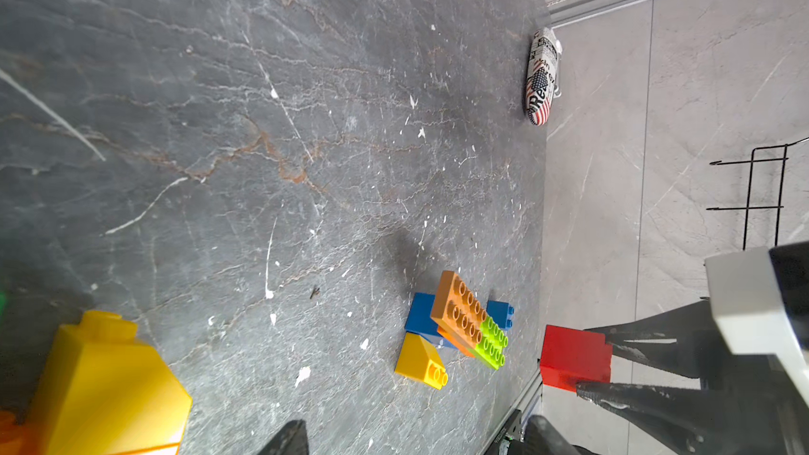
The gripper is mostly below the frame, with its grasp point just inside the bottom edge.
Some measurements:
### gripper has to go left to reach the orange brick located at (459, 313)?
no

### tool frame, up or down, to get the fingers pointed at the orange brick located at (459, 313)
down

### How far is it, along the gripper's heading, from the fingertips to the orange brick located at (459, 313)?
4.6 inches

